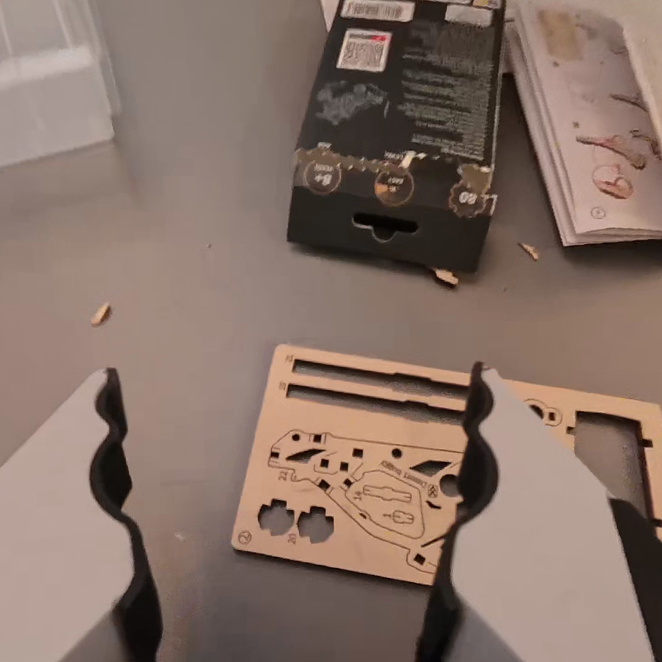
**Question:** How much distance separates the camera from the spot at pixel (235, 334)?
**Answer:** 23.0 cm

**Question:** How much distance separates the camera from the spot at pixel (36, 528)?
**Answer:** 7.2 cm

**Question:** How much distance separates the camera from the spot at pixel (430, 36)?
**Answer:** 30.5 cm

